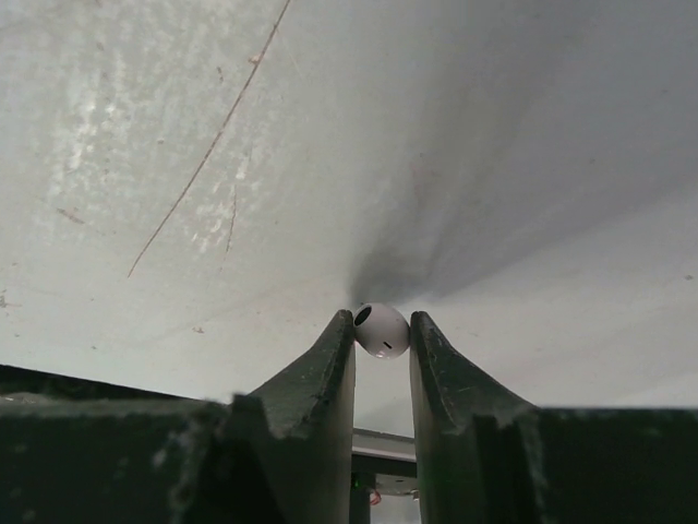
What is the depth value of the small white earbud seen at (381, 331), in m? 0.145 metres
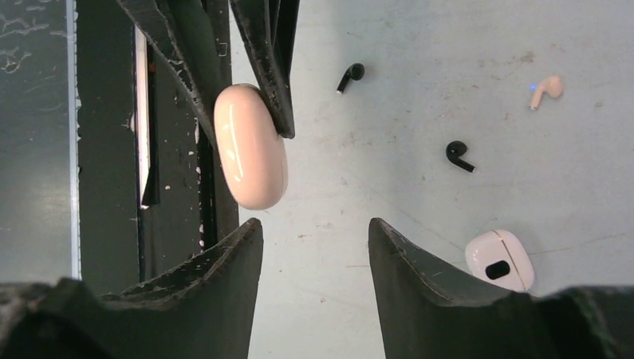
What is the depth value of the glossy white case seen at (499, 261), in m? 0.268 metres
